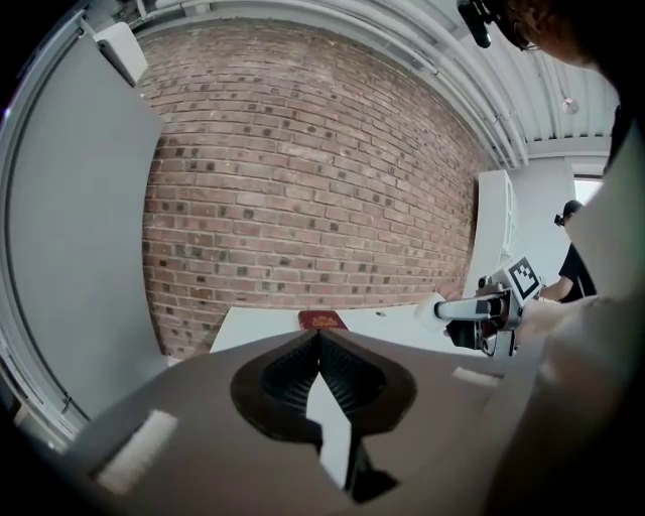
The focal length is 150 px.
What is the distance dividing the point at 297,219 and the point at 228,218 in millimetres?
280

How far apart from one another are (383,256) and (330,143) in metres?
0.618

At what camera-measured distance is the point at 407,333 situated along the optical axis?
1.977 feet

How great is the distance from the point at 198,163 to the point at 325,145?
1.780ft

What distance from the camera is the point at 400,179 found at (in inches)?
28.88

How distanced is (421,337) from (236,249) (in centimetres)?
89.1

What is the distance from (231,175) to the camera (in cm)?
50.8

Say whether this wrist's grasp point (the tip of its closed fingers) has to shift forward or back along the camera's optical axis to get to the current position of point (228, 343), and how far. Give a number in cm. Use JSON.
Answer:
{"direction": "forward", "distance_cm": 28.5}

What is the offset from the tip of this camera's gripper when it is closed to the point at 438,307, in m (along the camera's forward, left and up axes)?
(0.069, -0.159, -0.020)

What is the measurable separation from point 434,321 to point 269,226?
59.5cm

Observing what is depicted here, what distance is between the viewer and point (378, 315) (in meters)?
0.741

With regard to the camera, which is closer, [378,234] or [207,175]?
[207,175]

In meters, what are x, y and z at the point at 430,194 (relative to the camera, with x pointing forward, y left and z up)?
(0.822, -0.710, 0.406)

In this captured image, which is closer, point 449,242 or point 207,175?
point 207,175

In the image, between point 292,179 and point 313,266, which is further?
point 313,266

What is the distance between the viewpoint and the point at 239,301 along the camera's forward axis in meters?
0.606

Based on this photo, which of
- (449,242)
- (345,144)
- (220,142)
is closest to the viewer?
(220,142)

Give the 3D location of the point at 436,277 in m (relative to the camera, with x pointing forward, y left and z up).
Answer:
(0.977, -0.868, -0.159)

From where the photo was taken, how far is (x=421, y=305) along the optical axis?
202 millimetres

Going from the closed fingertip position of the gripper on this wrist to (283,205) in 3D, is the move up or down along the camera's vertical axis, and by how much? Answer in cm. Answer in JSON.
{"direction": "up", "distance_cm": 26.2}

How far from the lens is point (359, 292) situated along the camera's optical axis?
777 millimetres

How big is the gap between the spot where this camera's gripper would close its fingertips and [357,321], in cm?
63.2

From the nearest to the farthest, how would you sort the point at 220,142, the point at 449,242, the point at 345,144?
1. the point at 220,142
2. the point at 345,144
3. the point at 449,242

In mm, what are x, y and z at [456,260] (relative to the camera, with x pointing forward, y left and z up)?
(1037, -1136, -34)

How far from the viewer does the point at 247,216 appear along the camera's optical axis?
557 millimetres

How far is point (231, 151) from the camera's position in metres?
0.487

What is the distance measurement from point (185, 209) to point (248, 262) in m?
0.343
